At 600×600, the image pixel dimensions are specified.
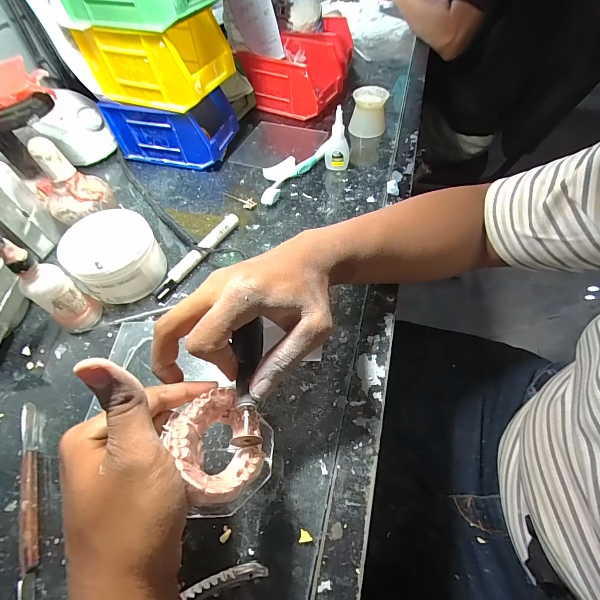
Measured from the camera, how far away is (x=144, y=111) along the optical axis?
0.44m

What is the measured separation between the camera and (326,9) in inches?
34.15

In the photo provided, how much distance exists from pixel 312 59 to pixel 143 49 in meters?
0.31

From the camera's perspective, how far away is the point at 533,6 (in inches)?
27.99

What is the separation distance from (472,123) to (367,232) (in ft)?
2.82

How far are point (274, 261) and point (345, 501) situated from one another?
197 millimetres

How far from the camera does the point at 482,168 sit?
3.393ft

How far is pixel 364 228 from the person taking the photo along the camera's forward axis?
302mm

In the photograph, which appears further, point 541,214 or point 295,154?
point 295,154

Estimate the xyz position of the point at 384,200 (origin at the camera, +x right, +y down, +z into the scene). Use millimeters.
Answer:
(118, -138, 448)

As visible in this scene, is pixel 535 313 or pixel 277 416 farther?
pixel 535 313

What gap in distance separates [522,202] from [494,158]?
33.75 inches

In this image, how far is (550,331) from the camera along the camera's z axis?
1.16m

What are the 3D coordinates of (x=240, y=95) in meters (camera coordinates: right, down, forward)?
(-0.104, -0.354, 0.554)

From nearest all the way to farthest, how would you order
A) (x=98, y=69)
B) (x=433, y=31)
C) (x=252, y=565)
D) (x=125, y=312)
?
(x=252, y=565)
(x=125, y=312)
(x=98, y=69)
(x=433, y=31)

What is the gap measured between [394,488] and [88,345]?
1.599 ft

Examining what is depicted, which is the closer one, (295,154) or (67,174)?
(67,174)

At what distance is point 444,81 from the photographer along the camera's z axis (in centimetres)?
76.4

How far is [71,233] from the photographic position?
35.9 centimetres

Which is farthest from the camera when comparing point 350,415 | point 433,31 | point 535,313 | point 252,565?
point 535,313

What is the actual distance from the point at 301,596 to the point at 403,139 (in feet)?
1.92

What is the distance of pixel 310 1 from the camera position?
1.872 feet

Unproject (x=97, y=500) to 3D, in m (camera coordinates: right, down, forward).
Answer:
(-0.100, 0.099, 0.158)
